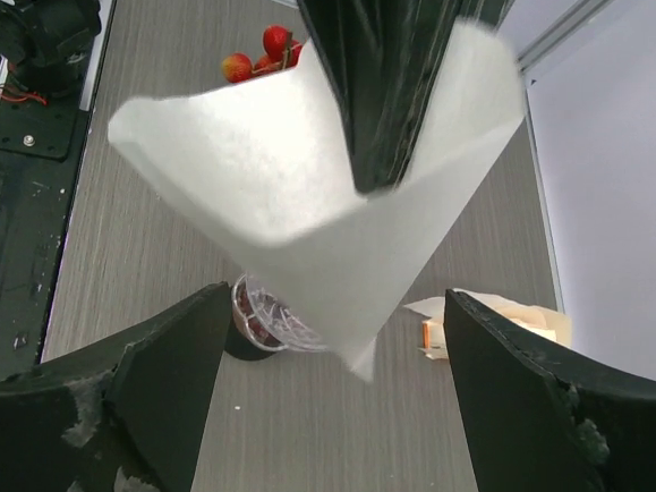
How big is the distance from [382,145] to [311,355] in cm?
43.8

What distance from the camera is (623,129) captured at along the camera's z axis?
672 mm

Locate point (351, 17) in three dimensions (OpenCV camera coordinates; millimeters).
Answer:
(7, -66, 128)

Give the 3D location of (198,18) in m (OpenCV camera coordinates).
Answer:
(-0.178, -0.314, 0.614)

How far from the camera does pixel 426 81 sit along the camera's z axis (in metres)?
0.112

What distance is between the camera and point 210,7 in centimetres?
62.7

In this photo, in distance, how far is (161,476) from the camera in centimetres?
9.7

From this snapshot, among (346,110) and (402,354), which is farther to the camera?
(402,354)

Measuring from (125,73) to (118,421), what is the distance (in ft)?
1.872

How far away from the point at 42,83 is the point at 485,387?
54.1 cm

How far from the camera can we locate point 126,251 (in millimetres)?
487

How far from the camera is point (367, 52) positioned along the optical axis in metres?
0.123

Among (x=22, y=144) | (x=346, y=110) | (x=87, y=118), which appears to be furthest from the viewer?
(x=87, y=118)

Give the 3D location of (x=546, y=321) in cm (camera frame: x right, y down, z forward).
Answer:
(27.1, 9.3, 53.7)

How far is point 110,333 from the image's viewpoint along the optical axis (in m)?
0.457

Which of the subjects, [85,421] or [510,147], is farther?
[510,147]

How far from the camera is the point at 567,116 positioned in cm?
77.4

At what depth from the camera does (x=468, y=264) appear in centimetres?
66.4

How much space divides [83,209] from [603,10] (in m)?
0.849

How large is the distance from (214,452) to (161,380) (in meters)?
0.415

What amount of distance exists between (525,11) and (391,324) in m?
0.622

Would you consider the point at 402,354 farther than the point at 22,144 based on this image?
Yes

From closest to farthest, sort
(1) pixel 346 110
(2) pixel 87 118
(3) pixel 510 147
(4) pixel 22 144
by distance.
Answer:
(1) pixel 346 110
(4) pixel 22 144
(2) pixel 87 118
(3) pixel 510 147
